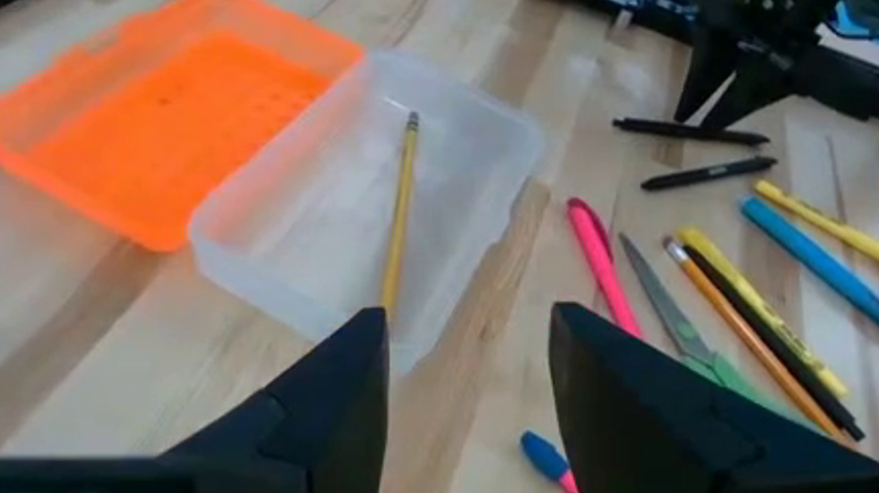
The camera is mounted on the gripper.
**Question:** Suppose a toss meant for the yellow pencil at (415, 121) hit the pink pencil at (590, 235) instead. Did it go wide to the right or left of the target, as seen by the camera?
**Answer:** right

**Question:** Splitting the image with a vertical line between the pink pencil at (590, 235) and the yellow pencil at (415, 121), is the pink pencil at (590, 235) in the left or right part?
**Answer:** right

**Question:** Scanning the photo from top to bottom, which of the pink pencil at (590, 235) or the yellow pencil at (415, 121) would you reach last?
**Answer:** the pink pencil

